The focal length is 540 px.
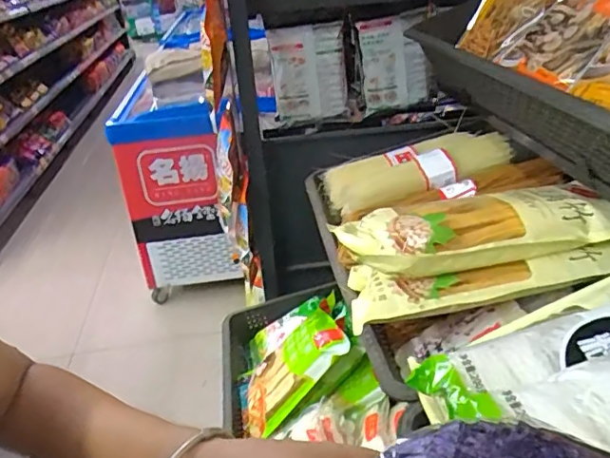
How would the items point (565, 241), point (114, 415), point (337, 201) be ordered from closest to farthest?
point (114, 415) → point (565, 241) → point (337, 201)

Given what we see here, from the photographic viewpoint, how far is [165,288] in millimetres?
2364

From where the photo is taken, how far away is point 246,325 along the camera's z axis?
3.554 feet

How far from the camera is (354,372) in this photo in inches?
33.56

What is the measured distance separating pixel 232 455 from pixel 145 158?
6.397 ft

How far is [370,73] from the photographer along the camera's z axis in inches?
42.67

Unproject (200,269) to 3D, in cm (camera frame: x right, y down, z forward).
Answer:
(-44.2, 17.0, 228.1)

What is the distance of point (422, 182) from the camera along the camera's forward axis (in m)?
0.821

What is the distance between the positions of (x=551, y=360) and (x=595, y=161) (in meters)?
0.218

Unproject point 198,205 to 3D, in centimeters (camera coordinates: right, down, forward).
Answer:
(-41.5, -9.0, 210.3)

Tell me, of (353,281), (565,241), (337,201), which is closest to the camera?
(565,241)

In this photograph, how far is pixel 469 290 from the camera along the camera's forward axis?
58.3 centimetres

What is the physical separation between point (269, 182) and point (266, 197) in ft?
0.111

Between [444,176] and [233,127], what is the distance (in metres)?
0.429

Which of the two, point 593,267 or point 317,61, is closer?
point 593,267

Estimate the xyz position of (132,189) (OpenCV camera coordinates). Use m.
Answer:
(-0.673, -0.154, 2.117)

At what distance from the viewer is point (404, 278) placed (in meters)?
0.592

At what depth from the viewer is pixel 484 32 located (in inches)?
32.49

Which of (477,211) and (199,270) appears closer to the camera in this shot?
(477,211)

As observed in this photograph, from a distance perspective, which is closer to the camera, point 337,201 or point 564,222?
point 564,222

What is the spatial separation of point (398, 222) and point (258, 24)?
23.77 inches

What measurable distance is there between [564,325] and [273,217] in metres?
0.719

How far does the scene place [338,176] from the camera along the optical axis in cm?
95.8
